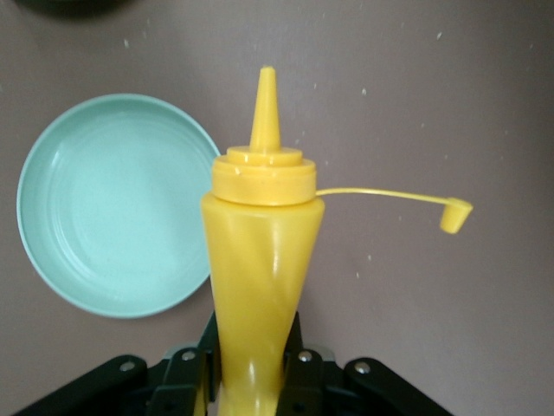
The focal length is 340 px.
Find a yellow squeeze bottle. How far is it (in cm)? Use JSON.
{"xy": [262, 208], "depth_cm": 10.7}
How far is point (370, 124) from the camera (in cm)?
31.4
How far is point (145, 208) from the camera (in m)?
0.317
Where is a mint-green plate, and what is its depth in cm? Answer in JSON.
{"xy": [116, 178], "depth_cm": 31.8}
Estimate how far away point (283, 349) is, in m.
0.127
